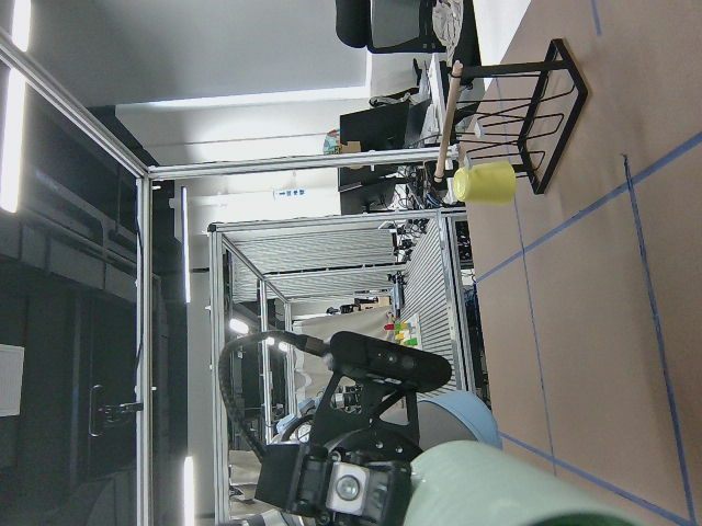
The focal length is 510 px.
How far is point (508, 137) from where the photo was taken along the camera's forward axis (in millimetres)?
1049

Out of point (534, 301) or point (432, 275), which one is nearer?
point (534, 301)

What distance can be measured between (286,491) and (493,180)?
2.195 ft

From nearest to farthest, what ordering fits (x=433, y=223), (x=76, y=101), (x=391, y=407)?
(x=391, y=407), (x=76, y=101), (x=433, y=223)

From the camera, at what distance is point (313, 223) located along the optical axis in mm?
2303

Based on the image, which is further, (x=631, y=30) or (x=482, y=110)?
(x=482, y=110)

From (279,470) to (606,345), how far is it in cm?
60.0

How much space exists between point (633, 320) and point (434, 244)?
157.5cm

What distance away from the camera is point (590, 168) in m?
0.722

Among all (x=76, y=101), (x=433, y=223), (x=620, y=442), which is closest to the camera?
(x=620, y=442)

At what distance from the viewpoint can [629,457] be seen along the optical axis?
2.251 ft

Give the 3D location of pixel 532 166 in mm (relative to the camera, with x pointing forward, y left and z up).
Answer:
(930, -330, 175)

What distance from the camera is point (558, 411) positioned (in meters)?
0.917

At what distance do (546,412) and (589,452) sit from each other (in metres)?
0.165

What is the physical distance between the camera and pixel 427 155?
4.833 ft

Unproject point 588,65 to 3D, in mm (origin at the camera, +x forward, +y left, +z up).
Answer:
(704, -328, 273)

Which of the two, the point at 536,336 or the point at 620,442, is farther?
the point at 536,336

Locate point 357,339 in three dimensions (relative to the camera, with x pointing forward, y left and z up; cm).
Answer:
(35.6, -0.3, -5.5)

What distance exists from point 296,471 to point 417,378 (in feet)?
0.401

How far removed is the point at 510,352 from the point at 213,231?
136.1cm

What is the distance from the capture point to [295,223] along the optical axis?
2204 mm

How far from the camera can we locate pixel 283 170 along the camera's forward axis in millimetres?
1471

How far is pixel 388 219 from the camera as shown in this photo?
2.088 metres
